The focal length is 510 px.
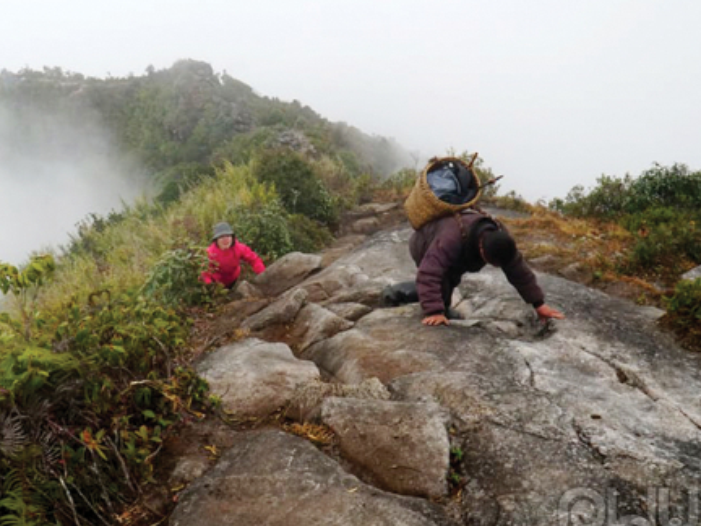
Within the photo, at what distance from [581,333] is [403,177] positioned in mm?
8589

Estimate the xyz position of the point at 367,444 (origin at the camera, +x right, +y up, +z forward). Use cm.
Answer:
(8, -102, 300)

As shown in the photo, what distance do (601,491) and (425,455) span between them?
821 mm

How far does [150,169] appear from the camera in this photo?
32972 mm

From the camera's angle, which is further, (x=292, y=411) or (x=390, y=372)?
(x=390, y=372)

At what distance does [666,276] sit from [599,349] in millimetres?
2548

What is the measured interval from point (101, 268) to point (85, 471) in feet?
23.2

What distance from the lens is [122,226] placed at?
1148 centimetres

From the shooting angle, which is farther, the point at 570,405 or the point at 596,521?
the point at 570,405

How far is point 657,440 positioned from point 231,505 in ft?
7.97

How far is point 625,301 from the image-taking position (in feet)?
18.5

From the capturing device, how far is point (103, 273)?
7.98 m

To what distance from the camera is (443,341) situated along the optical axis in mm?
4452

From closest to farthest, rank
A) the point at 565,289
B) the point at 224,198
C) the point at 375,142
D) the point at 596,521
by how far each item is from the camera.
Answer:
1. the point at 596,521
2. the point at 565,289
3. the point at 224,198
4. the point at 375,142

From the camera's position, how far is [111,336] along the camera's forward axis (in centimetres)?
307

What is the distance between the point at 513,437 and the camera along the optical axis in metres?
3.11

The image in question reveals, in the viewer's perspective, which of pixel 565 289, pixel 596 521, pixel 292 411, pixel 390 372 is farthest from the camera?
pixel 565 289

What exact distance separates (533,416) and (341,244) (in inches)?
254

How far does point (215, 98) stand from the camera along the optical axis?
3250cm

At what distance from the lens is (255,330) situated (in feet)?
16.6

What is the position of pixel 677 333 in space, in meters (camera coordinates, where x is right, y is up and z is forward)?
(2.73, -0.58, 4.76)

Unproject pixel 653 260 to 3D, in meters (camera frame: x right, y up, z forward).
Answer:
(3.56, 0.05, 6.62)

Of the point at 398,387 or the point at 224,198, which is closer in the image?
the point at 398,387
